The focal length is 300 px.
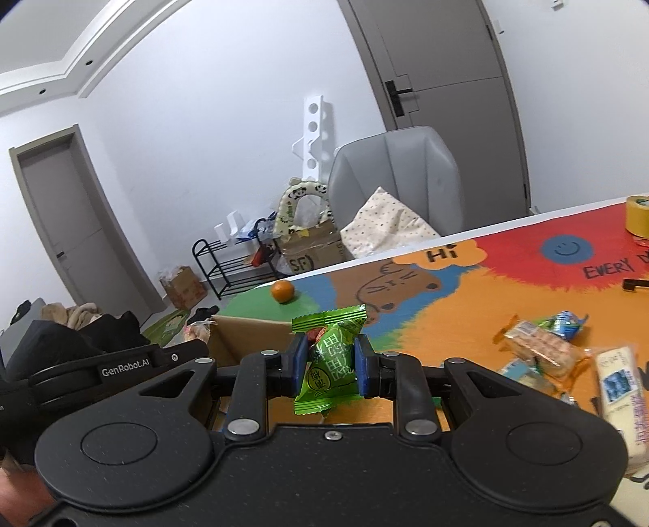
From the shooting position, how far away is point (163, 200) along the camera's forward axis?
2201mm

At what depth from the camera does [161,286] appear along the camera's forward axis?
2614 mm

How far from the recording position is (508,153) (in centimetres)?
162.9

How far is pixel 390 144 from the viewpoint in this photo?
1016mm

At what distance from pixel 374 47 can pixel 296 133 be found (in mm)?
752

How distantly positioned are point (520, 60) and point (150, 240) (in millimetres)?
3123

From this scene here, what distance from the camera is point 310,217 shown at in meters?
1.816

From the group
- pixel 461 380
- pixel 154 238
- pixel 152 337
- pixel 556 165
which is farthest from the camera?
pixel 154 238

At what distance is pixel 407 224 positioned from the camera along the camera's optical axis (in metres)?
0.997

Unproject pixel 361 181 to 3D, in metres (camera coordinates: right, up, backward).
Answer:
(0.103, 0.308, -1.056)

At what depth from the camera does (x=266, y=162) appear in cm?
193.7

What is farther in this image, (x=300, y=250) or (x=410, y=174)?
(x=300, y=250)

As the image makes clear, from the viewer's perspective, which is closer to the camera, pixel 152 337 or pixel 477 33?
pixel 477 33

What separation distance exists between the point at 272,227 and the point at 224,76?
43.98 inches

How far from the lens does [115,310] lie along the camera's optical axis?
2172mm

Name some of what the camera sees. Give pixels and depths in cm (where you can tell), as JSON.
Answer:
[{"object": "green snack packet", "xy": [331, 357], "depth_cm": 12.7}, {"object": "white packet", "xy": [621, 385]}, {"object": "blue packet", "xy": [566, 324], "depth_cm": 24.3}, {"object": "biscuit pack", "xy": [540, 349], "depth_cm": 23.7}, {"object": "colourful table mat", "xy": [467, 324], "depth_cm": 34.0}, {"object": "box", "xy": [243, 337], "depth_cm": 34.1}]

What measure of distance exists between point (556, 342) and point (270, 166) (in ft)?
6.488

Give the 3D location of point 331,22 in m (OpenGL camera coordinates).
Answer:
(-0.011, 1.495, -1.408)
